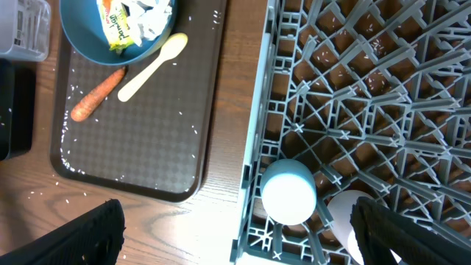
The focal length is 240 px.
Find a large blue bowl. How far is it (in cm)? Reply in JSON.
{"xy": [81, 20], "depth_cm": 40.5}
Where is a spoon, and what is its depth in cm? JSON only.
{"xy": [175, 43], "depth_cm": 39.5}
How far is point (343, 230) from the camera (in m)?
0.286
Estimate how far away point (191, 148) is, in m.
0.405
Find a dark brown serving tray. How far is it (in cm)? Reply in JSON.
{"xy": [133, 150], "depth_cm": 42.4}
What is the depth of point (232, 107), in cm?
39.2
